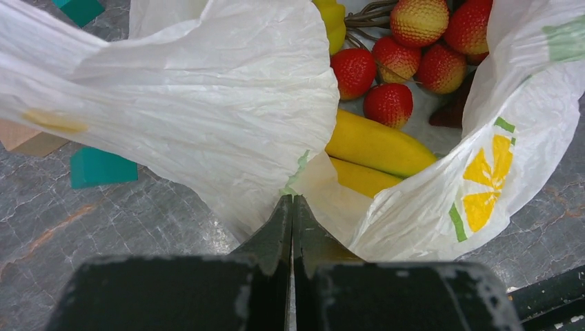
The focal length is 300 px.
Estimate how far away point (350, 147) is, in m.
0.206
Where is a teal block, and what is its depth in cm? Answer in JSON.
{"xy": [100, 168], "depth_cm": 21.3}
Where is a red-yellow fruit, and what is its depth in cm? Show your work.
Position in the image: (419, 16)
Opposite edges: (390, 23), (448, 23)
Apparent span = 448 − 390 = 58 px
Real span ≈ 3.6 cm
Distance from the camera = focal length × real span ÷ apparent span = 300 × 3.6 ÷ 58 = 18.6 cm
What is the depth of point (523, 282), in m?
0.239
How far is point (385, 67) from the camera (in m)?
0.224
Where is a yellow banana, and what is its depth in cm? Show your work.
Position in the image: (366, 144)
Opposite edges: (375, 169), (389, 127)
Apparent span = √((389 − 375)² + (169 − 127)²) = 44 px
Real span ≈ 2.9 cm
Distance from the camera = focal length × real span ÷ apparent span = 300 × 2.9 ÷ 44 = 19.8 cm
